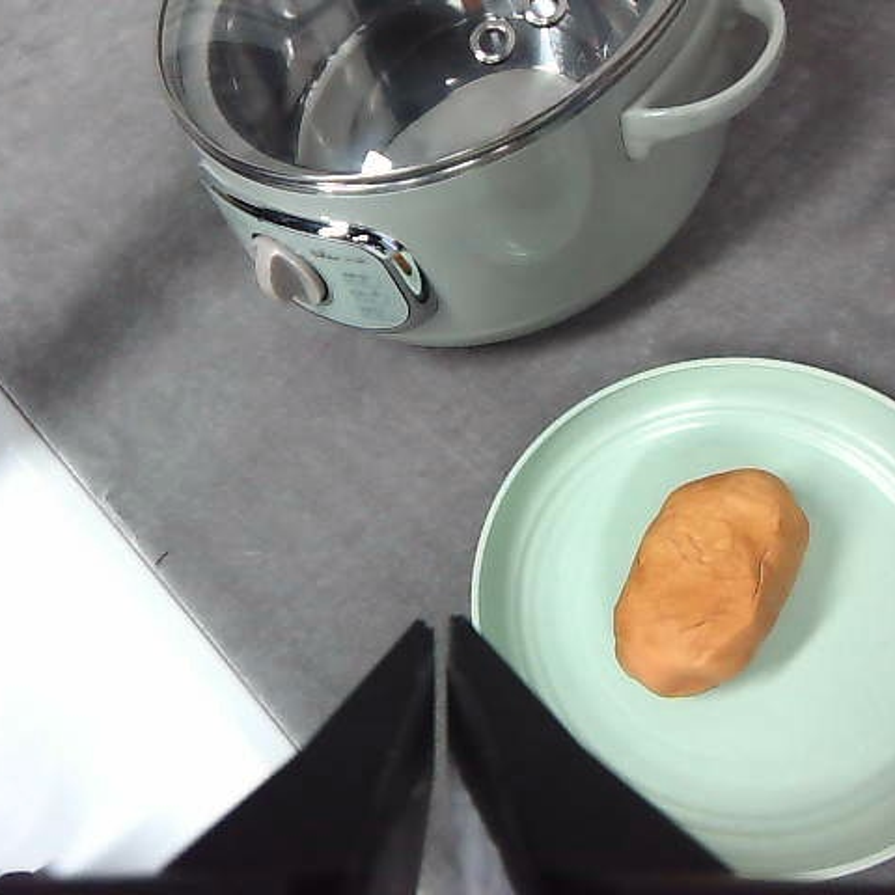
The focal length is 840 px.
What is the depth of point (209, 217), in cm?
52.3
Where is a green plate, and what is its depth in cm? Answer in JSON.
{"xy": [871, 716], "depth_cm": 30.8}
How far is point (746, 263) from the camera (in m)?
0.403
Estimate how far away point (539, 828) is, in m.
0.073
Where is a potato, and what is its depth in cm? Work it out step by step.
Location: (713, 573)
Opposite edges: (653, 691), (763, 471)
Apparent span = sqrt((763 - 653)**2 + (691 - 471)**2) = 246 px
Real span ~ 9.1 cm
Distance from the camera = focal length * real span / apparent span = 840 * 9.1 / 246 = 31.1 cm
